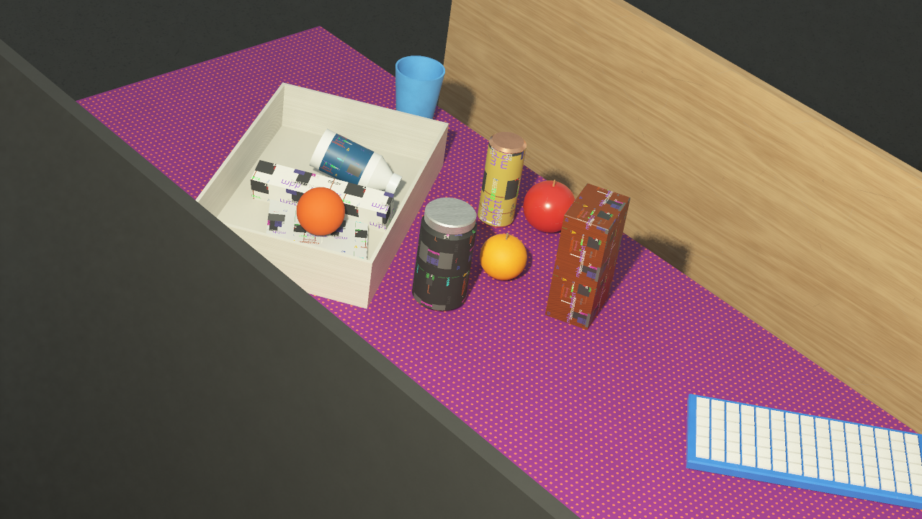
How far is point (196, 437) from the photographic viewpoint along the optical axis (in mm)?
2071

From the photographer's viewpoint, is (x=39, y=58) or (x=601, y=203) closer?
(x=601, y=203)

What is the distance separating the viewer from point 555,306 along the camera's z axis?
2251mm

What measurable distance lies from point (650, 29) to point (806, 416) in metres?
0.826

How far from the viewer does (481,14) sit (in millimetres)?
3010

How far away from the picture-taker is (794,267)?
8.713 feet

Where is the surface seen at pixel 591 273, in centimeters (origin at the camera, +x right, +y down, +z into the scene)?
(17.0, 1.8, 220.0)

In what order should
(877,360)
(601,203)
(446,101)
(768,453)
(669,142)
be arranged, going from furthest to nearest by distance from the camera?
(446,101) → (669,142) → (877,360) → (601,203) → (768,453)

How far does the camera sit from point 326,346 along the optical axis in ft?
5.833

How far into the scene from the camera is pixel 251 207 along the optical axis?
2.378 metres

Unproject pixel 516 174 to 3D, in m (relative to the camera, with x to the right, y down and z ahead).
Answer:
(0.077, -0.119, 2.368)

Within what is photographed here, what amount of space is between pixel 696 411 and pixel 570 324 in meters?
0.230

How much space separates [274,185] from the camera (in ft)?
7.738

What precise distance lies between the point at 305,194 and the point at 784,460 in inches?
28.95

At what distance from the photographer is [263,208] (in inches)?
93.71

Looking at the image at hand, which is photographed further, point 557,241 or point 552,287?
point 557,241

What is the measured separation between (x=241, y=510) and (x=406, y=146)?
0.699 meters
